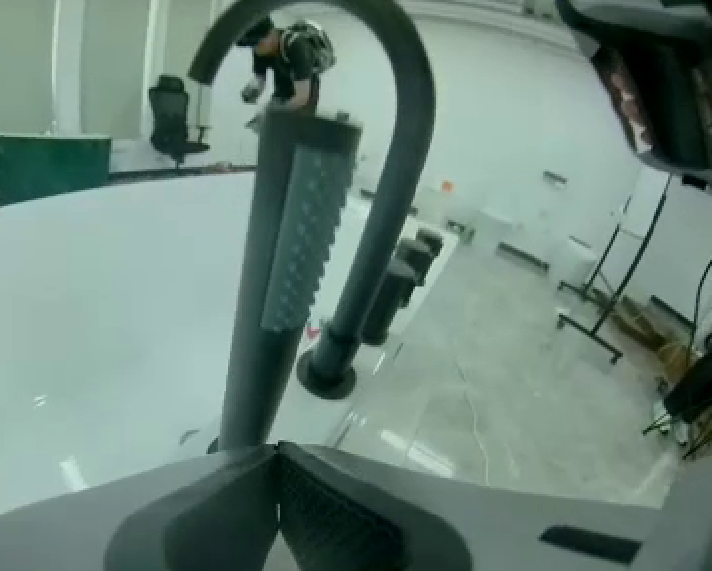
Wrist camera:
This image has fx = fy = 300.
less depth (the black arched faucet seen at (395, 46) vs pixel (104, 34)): the black arched faucet seen at (395, 46)
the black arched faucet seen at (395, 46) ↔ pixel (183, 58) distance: 4.1 m
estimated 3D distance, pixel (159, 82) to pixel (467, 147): 3.8 m
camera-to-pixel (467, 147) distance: 3.8 m
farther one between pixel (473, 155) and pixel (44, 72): pixel (473, 155)
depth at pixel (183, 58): 2.6 m
